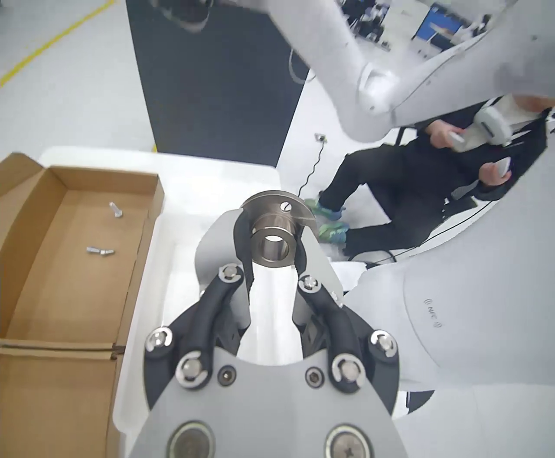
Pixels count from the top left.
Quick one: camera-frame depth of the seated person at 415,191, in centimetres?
99.2 centimetres
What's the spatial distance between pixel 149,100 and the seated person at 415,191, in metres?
1.378 metres
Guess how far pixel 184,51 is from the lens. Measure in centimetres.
80.8 centimetres
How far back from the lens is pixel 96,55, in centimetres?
191.5 centimetres
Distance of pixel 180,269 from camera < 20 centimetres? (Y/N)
N
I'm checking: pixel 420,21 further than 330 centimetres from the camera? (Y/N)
Y
